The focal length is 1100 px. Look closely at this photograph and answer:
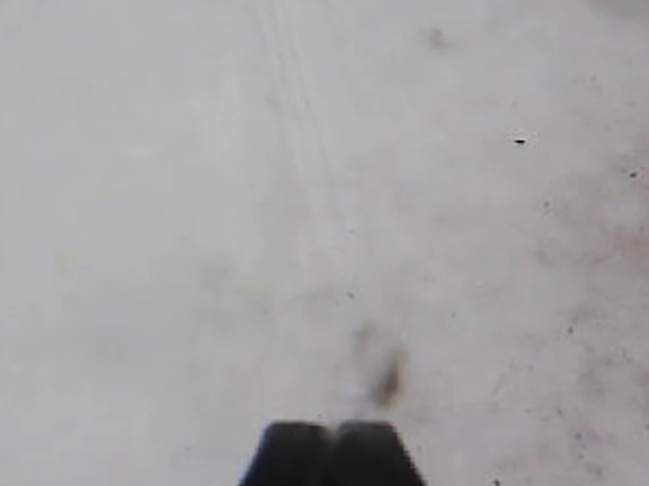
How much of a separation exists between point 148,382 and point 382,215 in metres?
0.087

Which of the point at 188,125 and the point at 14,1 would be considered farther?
the point at 14,1

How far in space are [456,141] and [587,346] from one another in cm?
8.3

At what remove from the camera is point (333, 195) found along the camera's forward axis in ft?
1.090

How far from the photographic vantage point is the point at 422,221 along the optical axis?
0.327m

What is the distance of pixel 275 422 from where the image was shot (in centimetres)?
27.9

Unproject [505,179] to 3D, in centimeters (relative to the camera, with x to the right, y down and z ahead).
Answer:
(5.6, -2.0, 34.0)

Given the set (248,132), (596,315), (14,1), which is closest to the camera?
(596,315)

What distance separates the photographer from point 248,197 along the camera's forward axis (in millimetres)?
330

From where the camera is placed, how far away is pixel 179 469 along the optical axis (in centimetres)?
27.1

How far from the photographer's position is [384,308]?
306 millimetres

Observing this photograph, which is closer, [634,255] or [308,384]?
[308,384]

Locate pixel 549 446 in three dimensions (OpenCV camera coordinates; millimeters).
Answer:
(56, 51, 281)

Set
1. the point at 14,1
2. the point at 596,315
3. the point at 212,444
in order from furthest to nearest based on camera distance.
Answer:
the point at 14,1, the point at 596,315, the point at 212,444

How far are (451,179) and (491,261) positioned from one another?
34 millimetres

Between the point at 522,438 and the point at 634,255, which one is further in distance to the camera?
the point at 634,255

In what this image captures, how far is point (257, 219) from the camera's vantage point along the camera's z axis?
1.063 ft

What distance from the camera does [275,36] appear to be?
1.243ft

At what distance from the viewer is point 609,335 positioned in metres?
0.304

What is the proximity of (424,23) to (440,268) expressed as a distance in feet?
0.366

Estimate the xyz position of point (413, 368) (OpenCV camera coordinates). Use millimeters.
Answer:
(24, 33, 293)

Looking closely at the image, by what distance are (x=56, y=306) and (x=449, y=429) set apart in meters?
0.110

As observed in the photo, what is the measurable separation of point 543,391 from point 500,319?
0.079 ft
